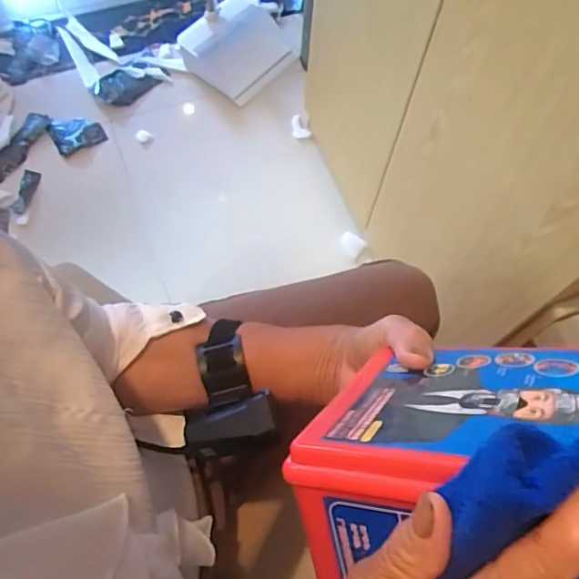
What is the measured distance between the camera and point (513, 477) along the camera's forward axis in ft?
0.610

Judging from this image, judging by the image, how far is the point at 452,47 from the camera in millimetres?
682

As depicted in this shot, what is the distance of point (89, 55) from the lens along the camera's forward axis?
4.604 ft

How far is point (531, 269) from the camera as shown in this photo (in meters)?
0.637

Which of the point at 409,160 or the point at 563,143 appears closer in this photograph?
the point at 563,143

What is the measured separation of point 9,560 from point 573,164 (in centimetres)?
56.9

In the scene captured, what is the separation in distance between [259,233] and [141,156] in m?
0.346

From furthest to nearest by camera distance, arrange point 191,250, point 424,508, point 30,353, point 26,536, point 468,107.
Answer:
point 191,250
point 468,107
point 30,353
point 26,536
point 424,508

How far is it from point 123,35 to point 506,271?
1256mm

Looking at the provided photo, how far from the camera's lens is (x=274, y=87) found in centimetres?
137.6

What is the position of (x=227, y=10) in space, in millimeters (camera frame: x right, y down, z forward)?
(-166, -741, 1425)

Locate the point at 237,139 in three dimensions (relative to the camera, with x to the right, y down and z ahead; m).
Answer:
(-0.132, -0.377, 1.349)

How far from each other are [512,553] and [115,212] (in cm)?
122.1

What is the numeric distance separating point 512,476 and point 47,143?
133.3 cm

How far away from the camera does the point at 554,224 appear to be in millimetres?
581

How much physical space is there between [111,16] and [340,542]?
1.598 metres

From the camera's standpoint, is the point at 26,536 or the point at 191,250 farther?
the point at 191,250

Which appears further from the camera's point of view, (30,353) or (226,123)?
(226,123)

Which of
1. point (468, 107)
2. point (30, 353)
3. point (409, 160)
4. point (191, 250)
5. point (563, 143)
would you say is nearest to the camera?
point (30, 353)

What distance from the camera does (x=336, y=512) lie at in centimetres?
24.9

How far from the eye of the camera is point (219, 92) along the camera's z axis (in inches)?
54.37

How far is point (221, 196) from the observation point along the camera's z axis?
129.1 centimetres

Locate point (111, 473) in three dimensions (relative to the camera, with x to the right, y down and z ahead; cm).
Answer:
(-10.0, 10.4, 30.2)
